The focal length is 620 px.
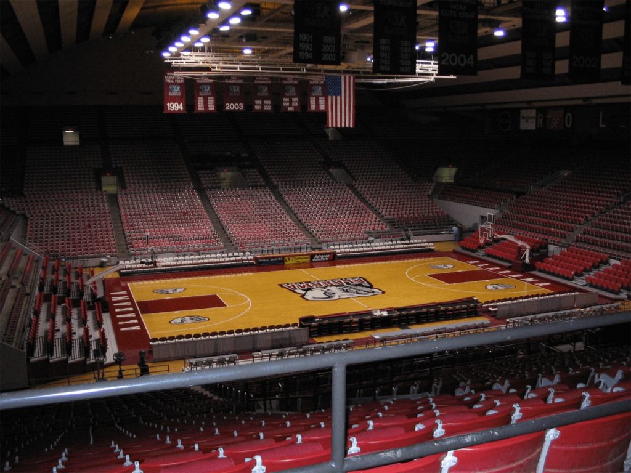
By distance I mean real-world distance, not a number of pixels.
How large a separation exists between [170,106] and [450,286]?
13992 mm

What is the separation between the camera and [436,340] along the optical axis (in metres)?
2.72

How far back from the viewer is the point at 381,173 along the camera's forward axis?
4331 cm

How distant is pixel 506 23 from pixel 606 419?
19.3 meters

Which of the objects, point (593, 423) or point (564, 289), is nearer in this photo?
point (593, 423)

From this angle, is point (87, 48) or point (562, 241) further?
point (87, 48)

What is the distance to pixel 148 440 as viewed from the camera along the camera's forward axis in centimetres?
655

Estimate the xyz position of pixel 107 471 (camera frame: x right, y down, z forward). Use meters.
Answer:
(-1.16, 1.31, 3.42)

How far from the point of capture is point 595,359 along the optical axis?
1234cm

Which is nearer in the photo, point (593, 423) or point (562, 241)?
point (593, 423)

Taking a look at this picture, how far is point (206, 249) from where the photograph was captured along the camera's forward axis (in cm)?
3225

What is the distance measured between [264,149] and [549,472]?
135 ft

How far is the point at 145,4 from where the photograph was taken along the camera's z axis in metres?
30.1

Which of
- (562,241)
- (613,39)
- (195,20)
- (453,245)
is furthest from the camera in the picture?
(453,245)

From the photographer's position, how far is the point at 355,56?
81.5 feet

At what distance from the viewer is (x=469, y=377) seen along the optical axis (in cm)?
1315

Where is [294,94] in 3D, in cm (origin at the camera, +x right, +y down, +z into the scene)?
(-85, -586, 2536)

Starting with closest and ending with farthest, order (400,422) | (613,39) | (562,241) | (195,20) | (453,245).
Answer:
(400,422), (195,20), (613,39), (562,241), (453,245)

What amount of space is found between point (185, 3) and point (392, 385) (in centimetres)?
2486

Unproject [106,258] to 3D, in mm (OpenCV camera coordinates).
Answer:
(-10262, 1107, 30266)

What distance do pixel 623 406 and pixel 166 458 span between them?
257 cm

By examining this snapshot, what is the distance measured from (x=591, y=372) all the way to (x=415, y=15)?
932 centimetres

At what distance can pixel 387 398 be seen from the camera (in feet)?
42.6
